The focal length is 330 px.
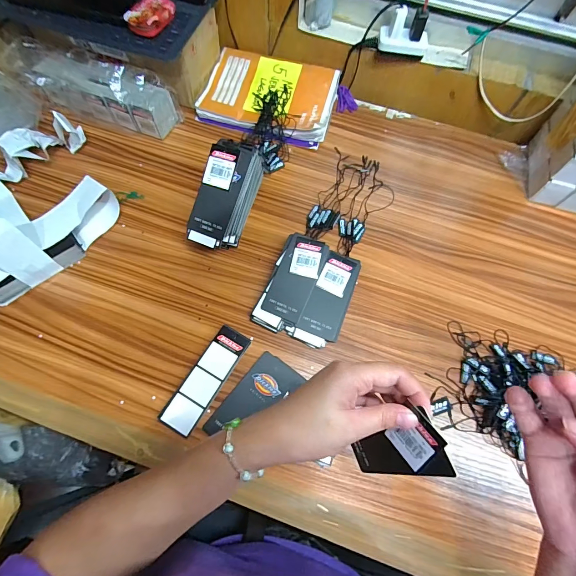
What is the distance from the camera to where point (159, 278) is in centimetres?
42.7

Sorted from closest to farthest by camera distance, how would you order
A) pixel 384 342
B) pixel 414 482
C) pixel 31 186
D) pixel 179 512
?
pixel 179 512 → pixel 414 482 → pixel 384 342 → pixel 31 186

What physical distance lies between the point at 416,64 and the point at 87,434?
66.7 centimetres

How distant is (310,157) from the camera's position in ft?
1.69

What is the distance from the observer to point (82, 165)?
0.50 meters

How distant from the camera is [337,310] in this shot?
1.356 feet

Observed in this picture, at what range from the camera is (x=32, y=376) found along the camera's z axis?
0.38 m

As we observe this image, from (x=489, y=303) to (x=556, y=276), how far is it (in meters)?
0.12

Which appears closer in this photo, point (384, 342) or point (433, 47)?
point (384, 342)

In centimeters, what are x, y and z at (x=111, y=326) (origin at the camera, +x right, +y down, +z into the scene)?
(-21.4, 4.6, 40.3)

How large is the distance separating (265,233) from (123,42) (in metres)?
0.31

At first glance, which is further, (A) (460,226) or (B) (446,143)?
(B) (446,143)

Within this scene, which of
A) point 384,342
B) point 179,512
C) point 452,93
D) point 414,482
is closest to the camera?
point 179,512

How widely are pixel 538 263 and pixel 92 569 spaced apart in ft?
1.93

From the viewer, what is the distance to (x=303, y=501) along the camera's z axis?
0.34 m

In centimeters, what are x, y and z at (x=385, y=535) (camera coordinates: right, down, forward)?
(9.8, 24.8, 33.5)

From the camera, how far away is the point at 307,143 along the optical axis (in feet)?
1.70

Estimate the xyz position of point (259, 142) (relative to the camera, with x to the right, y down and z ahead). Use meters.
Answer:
(-0.043, -0.221, 0.507)

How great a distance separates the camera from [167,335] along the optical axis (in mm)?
401

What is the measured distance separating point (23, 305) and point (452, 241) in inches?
22.29

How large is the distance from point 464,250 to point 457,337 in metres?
0.13

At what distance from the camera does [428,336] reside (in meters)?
0.41
